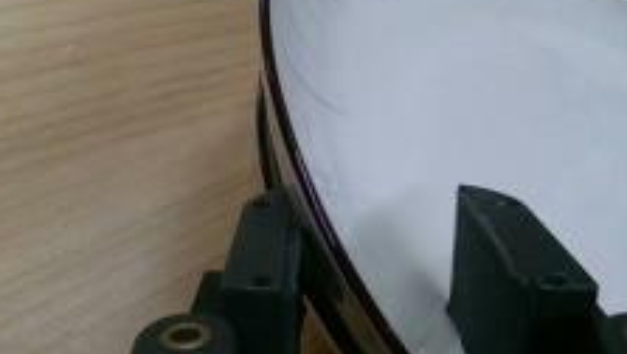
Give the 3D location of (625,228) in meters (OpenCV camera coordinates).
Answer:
(0.087, 0.015, 0.168)

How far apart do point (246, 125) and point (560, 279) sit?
4.48 inches

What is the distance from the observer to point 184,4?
0.189m

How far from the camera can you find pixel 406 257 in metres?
0.118

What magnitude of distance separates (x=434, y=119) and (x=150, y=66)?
0.079 metres

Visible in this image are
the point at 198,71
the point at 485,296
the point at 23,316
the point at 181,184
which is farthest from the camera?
the point at 198,71

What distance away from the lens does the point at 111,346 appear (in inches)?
4.97

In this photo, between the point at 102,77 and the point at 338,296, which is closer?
the point at 338,296

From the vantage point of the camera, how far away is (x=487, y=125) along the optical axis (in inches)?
6.53

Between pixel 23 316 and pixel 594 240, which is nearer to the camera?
pixel 23 316

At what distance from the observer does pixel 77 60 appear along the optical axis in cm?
16.4

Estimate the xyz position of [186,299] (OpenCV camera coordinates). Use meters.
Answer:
(-0.029, 0.028, 0.138)

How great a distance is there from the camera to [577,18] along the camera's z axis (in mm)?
193

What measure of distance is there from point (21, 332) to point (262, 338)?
0.074 meters

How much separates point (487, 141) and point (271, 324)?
108 millimetres

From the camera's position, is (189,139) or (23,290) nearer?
(23,290)

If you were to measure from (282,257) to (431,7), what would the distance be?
0.116m

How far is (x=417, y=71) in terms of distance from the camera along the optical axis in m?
0.163

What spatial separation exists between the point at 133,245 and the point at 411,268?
0.065 metres

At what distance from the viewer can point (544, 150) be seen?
0.557ft

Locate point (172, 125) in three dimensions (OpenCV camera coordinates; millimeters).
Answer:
(-37, -14, 163)

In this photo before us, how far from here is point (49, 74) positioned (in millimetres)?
158

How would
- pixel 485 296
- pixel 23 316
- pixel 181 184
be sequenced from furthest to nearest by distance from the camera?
pixel 181 184
pixel 23 316
pixel 485 296
